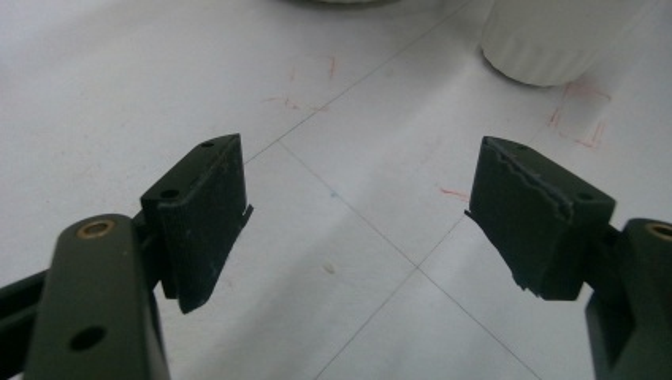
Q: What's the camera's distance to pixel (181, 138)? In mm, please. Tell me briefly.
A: Measured from the camera, pixel (181, 138) is 175 millimeters away.
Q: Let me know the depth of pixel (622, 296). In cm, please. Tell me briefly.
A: The range from the camera to pixel (622, 296) is 6.6 centimeters.
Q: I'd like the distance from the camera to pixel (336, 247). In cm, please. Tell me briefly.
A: In camera coordinates, pixel (336, 247) has a depth of 14.9 centimeters.
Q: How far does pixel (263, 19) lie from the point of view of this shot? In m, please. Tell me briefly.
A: The distance between the lens and pixel (263, 19) is 0.224 meters.
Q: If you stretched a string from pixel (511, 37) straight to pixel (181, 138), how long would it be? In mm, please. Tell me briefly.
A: The distance separating pixel (511, 37) and pixel (181, 138) is roughly 180 millimeters.
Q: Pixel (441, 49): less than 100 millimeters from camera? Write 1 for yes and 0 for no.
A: 0
